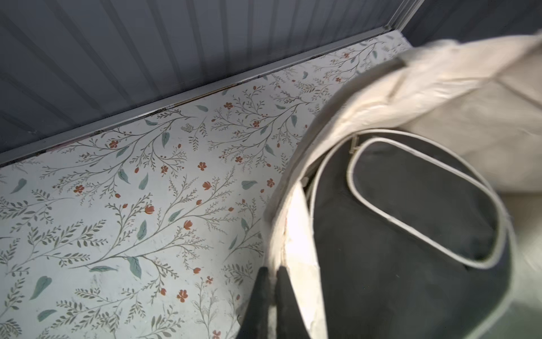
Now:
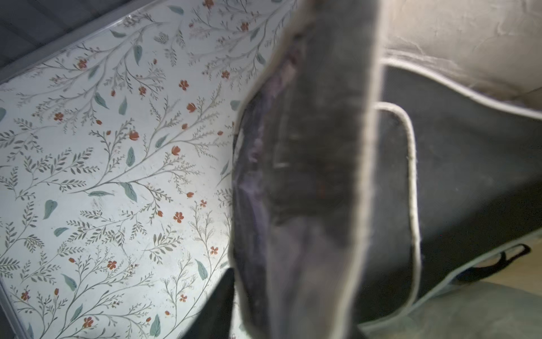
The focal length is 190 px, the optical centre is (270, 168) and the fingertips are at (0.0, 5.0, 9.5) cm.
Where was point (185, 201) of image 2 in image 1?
[191, 277]
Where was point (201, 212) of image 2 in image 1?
[206, 290]
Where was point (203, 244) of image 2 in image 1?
[205, 328]
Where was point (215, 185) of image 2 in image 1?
[223, 260]
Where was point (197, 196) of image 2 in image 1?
[204, 272]
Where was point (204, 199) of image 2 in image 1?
[210, 275]
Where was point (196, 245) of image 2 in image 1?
[197, 330]
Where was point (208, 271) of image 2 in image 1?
out of view
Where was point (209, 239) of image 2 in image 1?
[211, 321]
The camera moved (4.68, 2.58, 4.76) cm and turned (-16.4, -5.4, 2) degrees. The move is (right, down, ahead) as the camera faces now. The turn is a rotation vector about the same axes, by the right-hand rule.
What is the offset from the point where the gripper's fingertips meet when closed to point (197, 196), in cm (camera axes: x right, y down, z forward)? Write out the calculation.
Same point in image 1: (204, 272)
Lens distortion: small
Without the rotation = (204, 272) rotated by (16.4, 5.4, -2) degrees = (231, 209)
Shift in x = 231 - 197 = 34 px
Pixels from centre = 231 - 270 = -39 px
Depth = (focal length × move right - pixels from centre × move ahead) / shift = (190 × 4.68 - (-39) × 4.76) / 34 = (889.2 - (-185.64)) / 34 = 1074.84 / 34 = 31.6 cm
Right of the camera ≈ -12.2 cm
Down from the camera ≈ 4.4 cm
Offset = (right, down, depth) - fingertips = (-12.2, 4.4, 31.6) - (0.0, 5.0, 9.5) = (-12.2, -0.6, 22.1) cm
If I closed now, would that point be between the fingertips? no
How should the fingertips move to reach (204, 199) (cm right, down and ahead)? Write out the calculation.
Same point in image 1: (210, 275)
Lens distortion: small
Without the rotation = (210, 275) rotated by (16.4, 5.4, -2) degrees = (237, 212)
Shift in x = 237 - 204 = 33 px
Pixels from centre = 237 - 270 = -33 px
Depth = (focal length × move right - pixels from centre × move ahead) / shift = (190 × 4.68 - (-33) × 4.76) / 33 = (889.2 - (-157.08)) / 33 = 1046.28 / 33 = 31.7 cm
Right of the camera ≈ -11.1 cm
Down from the camera ≈ 4.8 cm
Offset = (right, down, depth) - fingertips = (-11.1, 4.8, 31.7) - (0.0, 5.0, 9.5) = (-11.1, -0.2, 22.2) cm
If I closed now, would that point be between the fingertips? no
